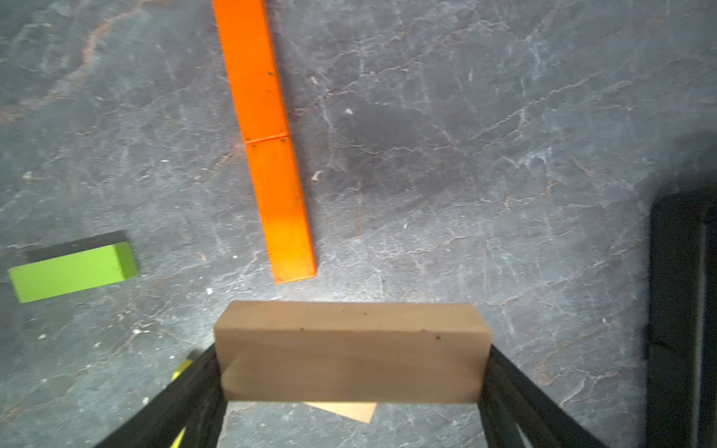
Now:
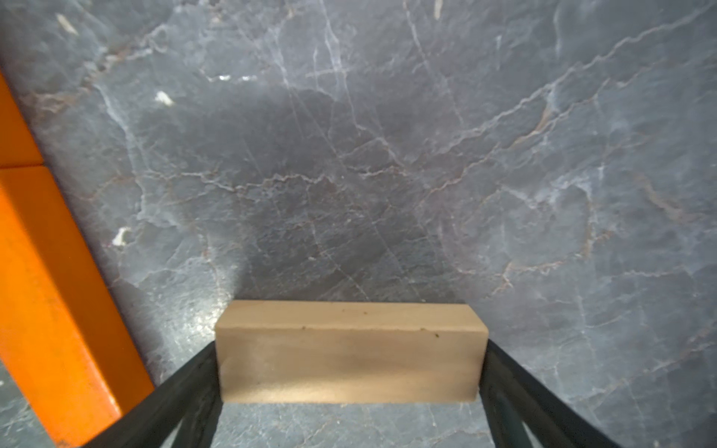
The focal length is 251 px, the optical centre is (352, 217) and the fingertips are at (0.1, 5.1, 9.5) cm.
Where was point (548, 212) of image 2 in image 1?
[525, 170]
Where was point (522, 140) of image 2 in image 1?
[510, 134]
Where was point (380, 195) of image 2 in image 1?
[443, 158]
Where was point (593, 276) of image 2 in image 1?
[552, 206]
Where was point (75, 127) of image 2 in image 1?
[307, 122]
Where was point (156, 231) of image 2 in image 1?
[334, 173]
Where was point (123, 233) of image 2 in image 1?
[318, 173]
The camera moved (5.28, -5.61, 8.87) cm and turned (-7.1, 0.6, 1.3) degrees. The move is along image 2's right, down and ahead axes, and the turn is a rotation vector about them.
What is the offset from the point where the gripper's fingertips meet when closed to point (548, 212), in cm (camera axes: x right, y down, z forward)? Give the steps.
Match in image 1: (525, 170)
Lens distortion: small
Corrected for the turn = (525, 170) rotated by (7.1, -0.6, -1.3) degrees = (525, 133)
Parallax in y = 133 − 212 = -79 px
Pixels from centre = 133 − 217 = -84 px
Depth = (focal length × move down − pixels from centre × move ahead) ÷ parallax = (251 × (-5.61) − (-84) × 8.87) ÷ (-79) = (-1408.11 − (-745.08)) ÷ (-79) = -663.03 ÷ (-79) = 8.4 cm
Right of the camera = (x − centre x) × depth ÷ focal length = (548 − 352) × 8.4 ÷ 251 = 6.6 cm
Down from the camera = (y − centre y) × depth ÷ focal length = (212 − 217) × 8.4 ÷ 251 = -0.2 cm
From the fingertips = (right, down, depth) − fingertips = (6.6, -0.2, 8.4) − (0.1, 5.1, 9.5) = (6.5, -5.3, -1.1) cm
Between the fingers? no
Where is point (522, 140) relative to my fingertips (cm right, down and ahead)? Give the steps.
Match in image 1: (510, 134)
Lens distortion: small, but non-square pixels can throw off triangulation
Depth ≈ 8.5 cm
Right of the camera ≈ 5.8 cm
Down from the camera ≈ -2.4 cm
From the fingertips = (right, down, depth) − fingertips = (5.8, -2.4, 8.5) − (0.1, 5.1, 9.5) = (5.7, -7.5, -1.0) cm
Between the fingers? no
